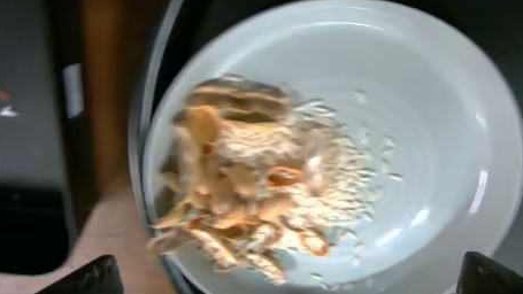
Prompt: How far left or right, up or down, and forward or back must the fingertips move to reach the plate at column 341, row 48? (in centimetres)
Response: 2.3 cm right, then 3.4 cm up, then 10.6 cm forward.

